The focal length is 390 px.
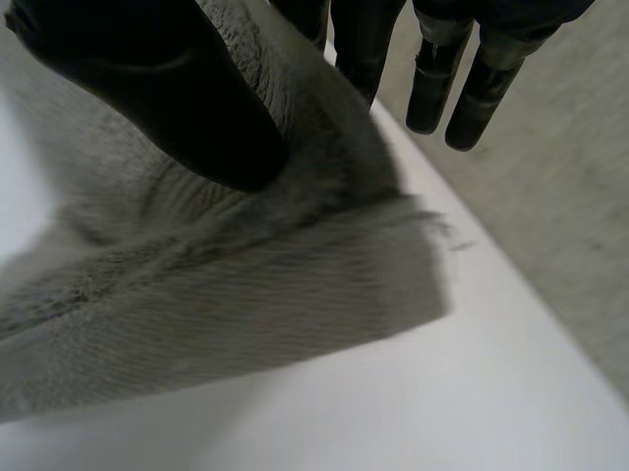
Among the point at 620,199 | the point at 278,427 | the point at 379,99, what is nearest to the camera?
the point at 278,427

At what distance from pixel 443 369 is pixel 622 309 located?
333 millimetres

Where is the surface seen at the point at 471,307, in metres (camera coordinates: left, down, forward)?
(-0.189, 0.089, 0.455)

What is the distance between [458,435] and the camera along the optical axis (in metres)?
0.332

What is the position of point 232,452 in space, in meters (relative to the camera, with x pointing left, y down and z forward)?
(0.046, 0.129, 0.224)

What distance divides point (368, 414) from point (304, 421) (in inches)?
2.33

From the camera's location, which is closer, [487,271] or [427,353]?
[427,353]

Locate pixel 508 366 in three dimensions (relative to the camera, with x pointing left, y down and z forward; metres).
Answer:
(-0.221, 0.150, 0.430)

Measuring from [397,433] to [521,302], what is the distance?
13.01 inches

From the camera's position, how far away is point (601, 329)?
539 mm

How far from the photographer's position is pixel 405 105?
0.649 m

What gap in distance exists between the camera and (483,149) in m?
0.588

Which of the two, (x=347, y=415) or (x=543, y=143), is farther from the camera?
(x=543, y=143)

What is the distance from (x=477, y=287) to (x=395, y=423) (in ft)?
0.817

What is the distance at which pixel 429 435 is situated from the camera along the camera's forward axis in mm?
316

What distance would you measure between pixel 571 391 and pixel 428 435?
28.1cm

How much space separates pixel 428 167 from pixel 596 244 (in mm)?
256

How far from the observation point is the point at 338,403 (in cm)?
28.4

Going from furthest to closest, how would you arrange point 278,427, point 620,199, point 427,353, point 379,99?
point 379,99 → point 620,199 → point 427,353 → point 278,427

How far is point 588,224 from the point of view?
52.3cm

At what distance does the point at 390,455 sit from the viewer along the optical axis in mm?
285

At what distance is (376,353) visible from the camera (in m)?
0.331

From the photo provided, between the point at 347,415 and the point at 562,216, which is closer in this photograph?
the point at 347,415
